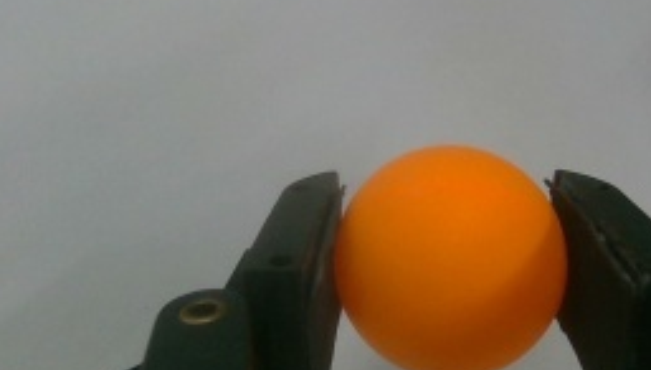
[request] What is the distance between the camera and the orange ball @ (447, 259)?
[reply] 6.7 centimeters
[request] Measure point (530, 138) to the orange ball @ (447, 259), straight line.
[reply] 17.3 centimeters
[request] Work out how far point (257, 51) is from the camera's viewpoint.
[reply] 22.5 centimeters
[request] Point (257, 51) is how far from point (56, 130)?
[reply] 7.8 centimeters
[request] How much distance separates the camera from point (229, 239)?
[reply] 17.8 centimeters
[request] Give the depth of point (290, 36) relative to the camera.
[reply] 23.3 centimeters
